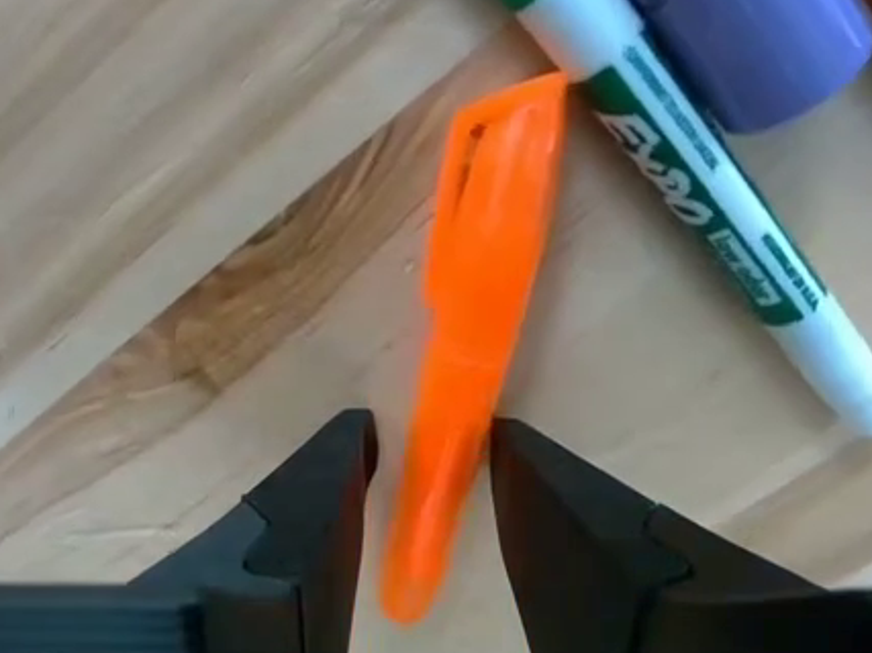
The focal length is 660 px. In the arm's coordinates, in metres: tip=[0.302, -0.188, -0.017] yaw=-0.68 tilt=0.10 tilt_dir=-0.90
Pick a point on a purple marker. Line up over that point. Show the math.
Purple marker: at (760, 25)
Where the gripper would land: (437, 454)
Error right in the image ≈ 0.024 m
Error up in the image ≈ 0.062 m
Image right, in the arm's axes = (cos(yaw), sin(yaw)) = (cos(-0.68), sin(-0.68)) = (0.778, -0.629)
Image up, in the arm's axes = (-sin(yaw), cos(yaw)) = (0.629, 0.778)
Move = error right · image right + error up · image up = 0.024 · (0.778, -0.629) + 0.062 · (0.629, 0.778) = (0.058, 0.033) m
New position = tip + move = (0.302, -0.188) + (0.058, 0.033) = (0.360, -0.155) m
Length of the move = √(0.058² + 0.033²) = 0.067 m
Already lined up (within 0.02 m)? 0.067 ≥ 0.02, so no
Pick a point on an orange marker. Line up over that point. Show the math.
Orange marker: at (505, 131)
Where the gripper would land: (437, 454)
Error right in the image ≈ 0.002 m
Error up in the image ≈ 0.053 m
Image right, in the arm's axes = (cos(yaw), sin(yaw)) = (cos(-0.68), sin(-0.68)) = (0.778, -0.629)
Image up, in the arm's axes = (-sin(yaw), cos(yaw)) = (0.629, 0.778)
Move = error right · image right + error up · image up = 0.002 · (0.778, -0.629) + 0.053 · (0.629, 0.778) = (0.035, 0.040) m
New position = tip + move = (0.302, -0.188) + (0.035, 0.040) = (0.337, -0.148) m
Length of the move = √(0.035² + 0.040²) = 0.053 m
Already lined up (within 0.02 m)? 0.053 ≥ 0.02, so no
